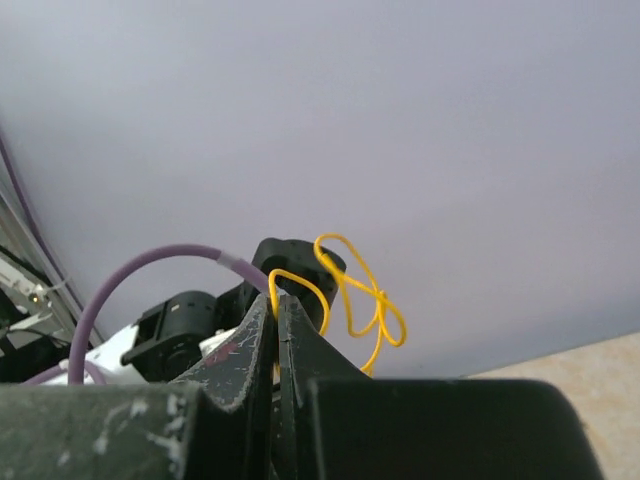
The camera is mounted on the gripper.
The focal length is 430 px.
Q1. Give me the range from the camera to the spot at pixel (465, 255). (Unit: inches) A rough figure will do. Reply in plain English.
A1. Approximately 27 in.

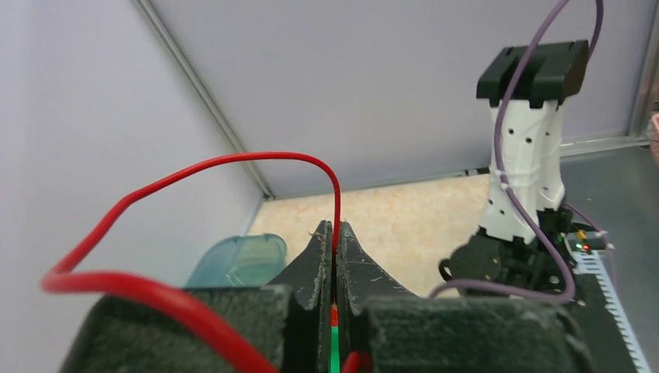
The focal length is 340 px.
Q2. Give me the range from the camera to the spot at pixel (80, 236). (Unit: inches) A rough figure will do. Reply in plain English.
A2. Approximately 24 in.

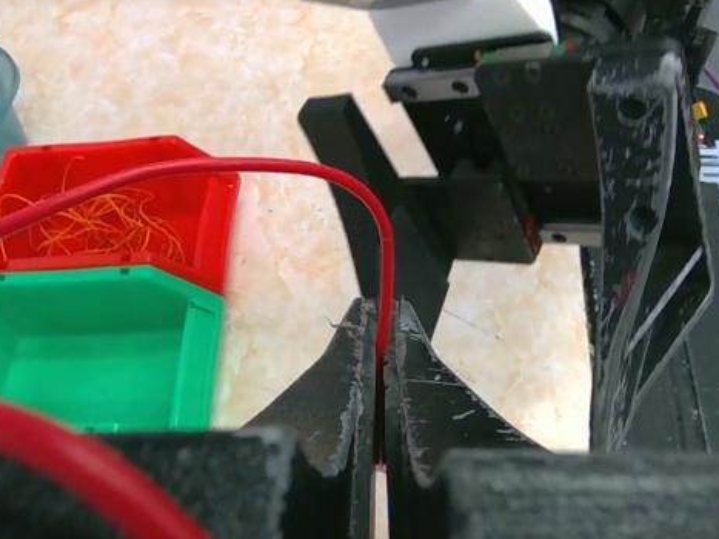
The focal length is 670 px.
Q3. Give me the range from the camera to the spot at pixel (625, 368). (Unit: inches) A rough figure will do. Reply in plain English.
A3. Approximately 8 in.

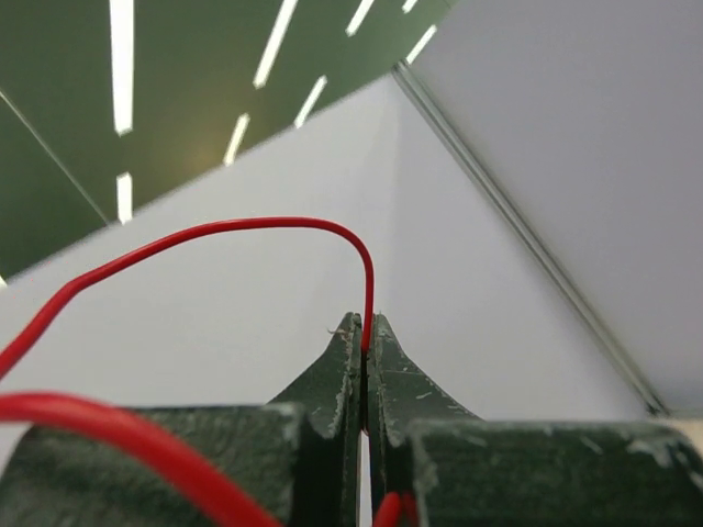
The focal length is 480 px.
Q4. Give me the range from the camera to the spot at pixel (108, 190). (Unit: inches) A rough figure will do. Reply in plain English.
A4. Approximately 113 in.

